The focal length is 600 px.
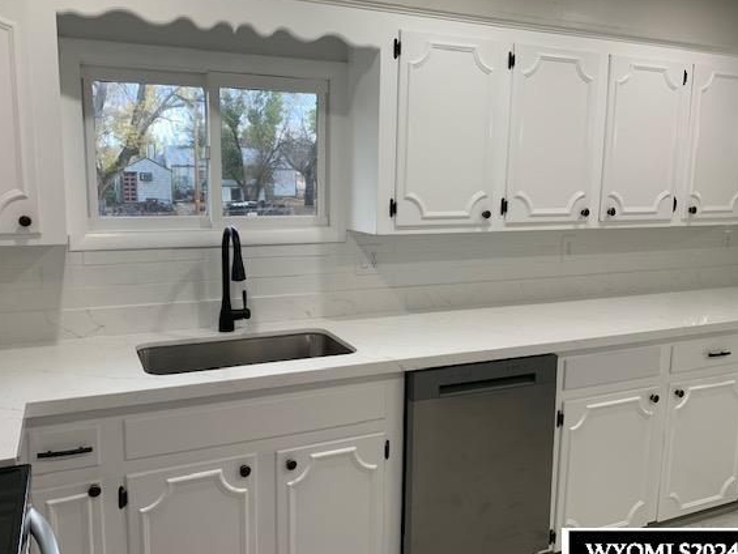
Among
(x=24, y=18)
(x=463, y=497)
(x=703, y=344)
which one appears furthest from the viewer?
(x=703, y=344)

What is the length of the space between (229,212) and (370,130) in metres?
0.64

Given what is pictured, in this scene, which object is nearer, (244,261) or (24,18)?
(24,18)

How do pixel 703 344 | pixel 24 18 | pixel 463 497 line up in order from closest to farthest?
pixel 24 18 → pixel 463 497 → pixel 703 344

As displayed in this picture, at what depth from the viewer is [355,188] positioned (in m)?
2.42

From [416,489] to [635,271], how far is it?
5.96 feet

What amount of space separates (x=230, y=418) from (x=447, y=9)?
174 cm

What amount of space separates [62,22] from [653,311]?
2.60 meters

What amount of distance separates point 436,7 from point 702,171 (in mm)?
1469

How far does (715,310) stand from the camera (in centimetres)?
274

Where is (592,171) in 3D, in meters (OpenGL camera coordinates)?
(0.94, 0.44, -2.54)

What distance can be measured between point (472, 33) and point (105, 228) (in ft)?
5.07

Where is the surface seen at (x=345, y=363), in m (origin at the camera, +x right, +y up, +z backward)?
(-0.07, -0.27, -1.87)

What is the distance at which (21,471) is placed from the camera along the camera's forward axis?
48.5 inches

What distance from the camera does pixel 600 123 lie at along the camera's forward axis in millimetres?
2523

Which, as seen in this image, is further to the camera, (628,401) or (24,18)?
(628,401)

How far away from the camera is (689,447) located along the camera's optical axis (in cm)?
257

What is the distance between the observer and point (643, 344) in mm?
2385

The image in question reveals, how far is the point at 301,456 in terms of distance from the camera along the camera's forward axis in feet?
6.15

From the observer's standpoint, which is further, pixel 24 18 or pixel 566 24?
pixel 566 24

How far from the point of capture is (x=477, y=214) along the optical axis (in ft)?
7.75

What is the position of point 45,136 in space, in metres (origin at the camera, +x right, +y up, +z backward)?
(-0.94, 0.41, -1.73)

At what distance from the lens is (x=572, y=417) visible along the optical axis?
2270 millimetres
